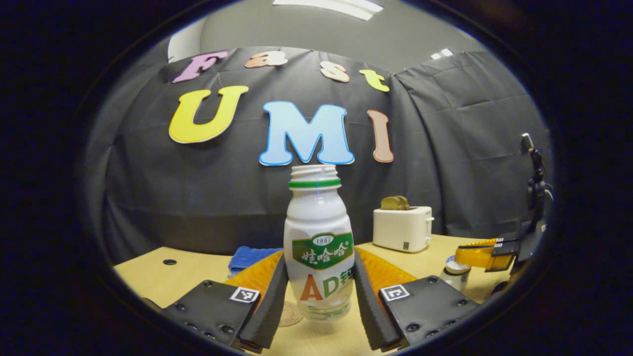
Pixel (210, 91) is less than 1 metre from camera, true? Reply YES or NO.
YES
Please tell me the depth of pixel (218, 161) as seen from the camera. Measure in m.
Its depth is about 0.488 metres.
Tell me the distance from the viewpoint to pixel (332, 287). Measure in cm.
Maybe 10.6 centimetres.
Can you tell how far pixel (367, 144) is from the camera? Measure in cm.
Roughly 69.1 centimetres from the viewpoint.
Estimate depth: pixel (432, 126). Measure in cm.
It's about 74.4 centimetres away.
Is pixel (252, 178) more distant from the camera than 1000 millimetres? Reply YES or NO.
NO
